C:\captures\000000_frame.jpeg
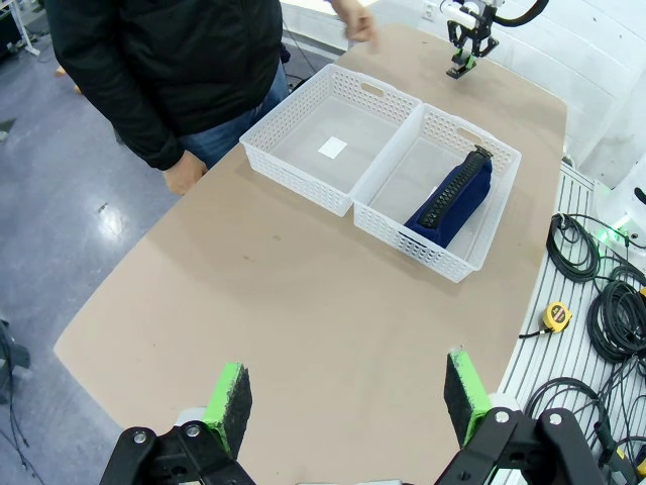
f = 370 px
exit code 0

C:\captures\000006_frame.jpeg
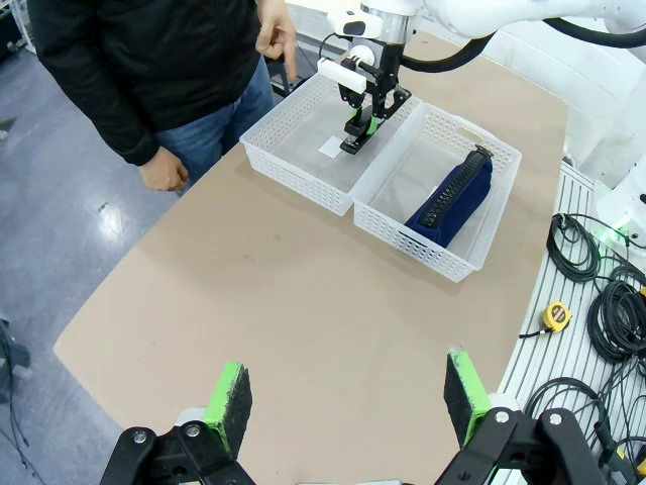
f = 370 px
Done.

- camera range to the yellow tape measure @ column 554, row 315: 639mm
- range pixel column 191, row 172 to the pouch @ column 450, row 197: 615mm
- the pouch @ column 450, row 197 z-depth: 514mm
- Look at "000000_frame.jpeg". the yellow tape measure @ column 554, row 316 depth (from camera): 638mm
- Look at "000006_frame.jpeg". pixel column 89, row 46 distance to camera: 433mm
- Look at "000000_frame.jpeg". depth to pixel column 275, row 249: 561mm
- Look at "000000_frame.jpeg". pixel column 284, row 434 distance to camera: 428mm
